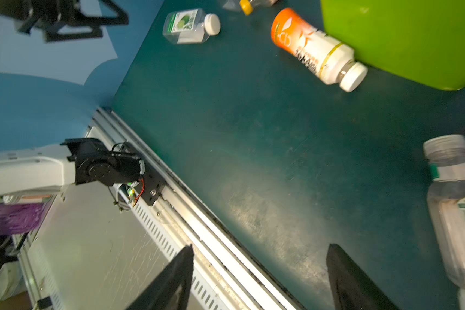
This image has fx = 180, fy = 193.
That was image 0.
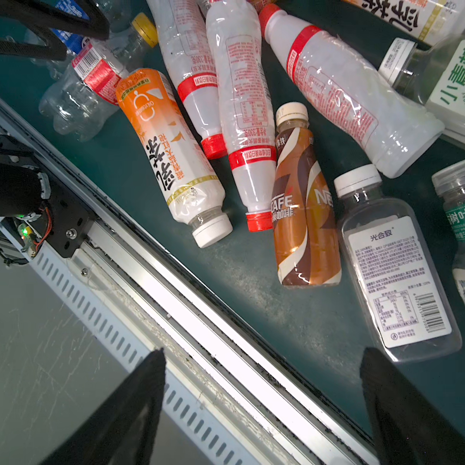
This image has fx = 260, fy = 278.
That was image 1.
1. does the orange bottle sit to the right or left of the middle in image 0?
Right.
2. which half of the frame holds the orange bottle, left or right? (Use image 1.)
Right.
